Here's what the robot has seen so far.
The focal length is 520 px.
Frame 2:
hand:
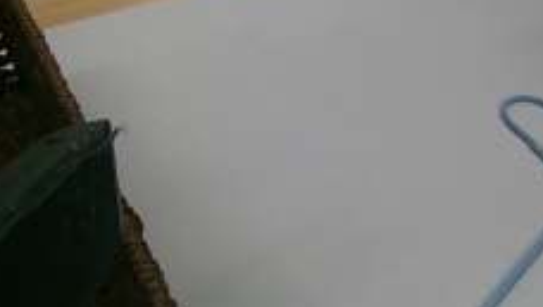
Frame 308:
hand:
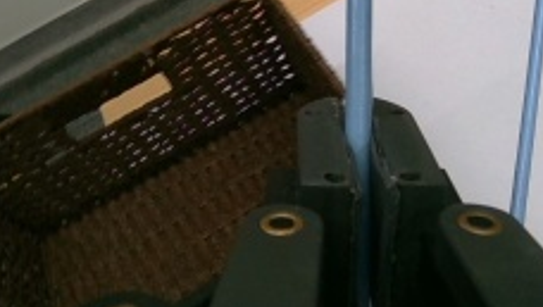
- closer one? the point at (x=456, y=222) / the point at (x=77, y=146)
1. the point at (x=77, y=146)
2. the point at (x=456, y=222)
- 2
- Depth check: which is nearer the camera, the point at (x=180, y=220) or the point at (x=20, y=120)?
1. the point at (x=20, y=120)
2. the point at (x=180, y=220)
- 1
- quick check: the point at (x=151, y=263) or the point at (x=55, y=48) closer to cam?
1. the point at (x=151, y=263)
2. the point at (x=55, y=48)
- 1
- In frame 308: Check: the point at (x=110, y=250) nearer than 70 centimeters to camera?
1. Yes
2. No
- 1
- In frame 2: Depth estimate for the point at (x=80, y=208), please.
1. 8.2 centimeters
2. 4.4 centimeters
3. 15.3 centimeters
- 1
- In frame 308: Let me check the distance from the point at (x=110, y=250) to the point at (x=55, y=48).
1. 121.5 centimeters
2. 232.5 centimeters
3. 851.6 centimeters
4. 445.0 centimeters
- 1
